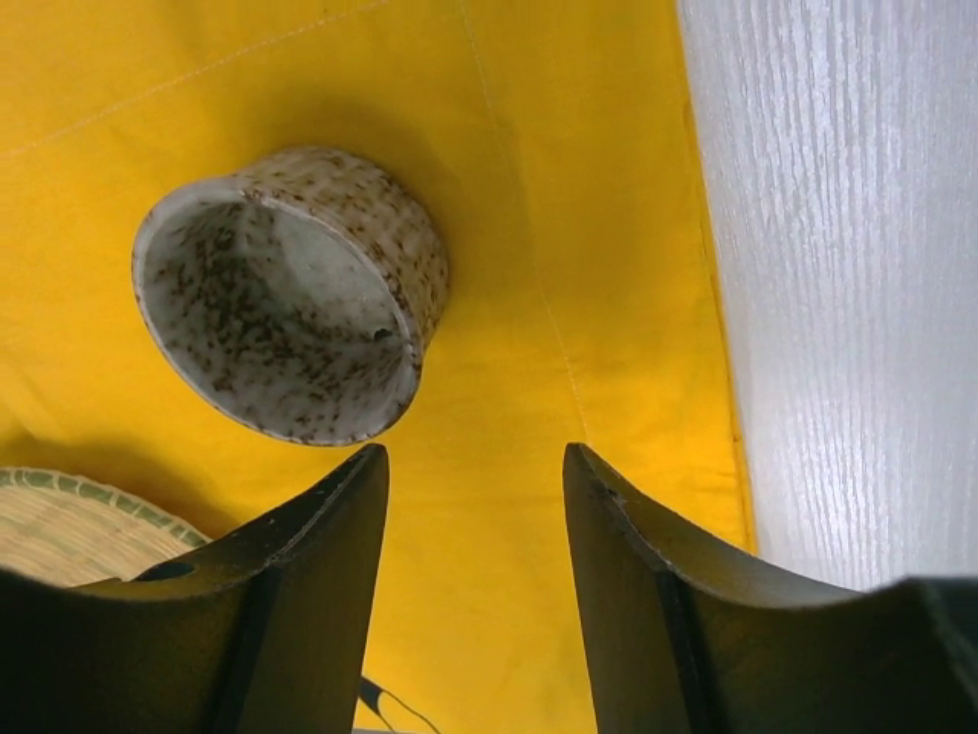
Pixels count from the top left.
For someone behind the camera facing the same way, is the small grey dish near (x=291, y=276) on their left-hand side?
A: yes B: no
A
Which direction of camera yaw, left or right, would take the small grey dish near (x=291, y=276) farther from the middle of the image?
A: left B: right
B
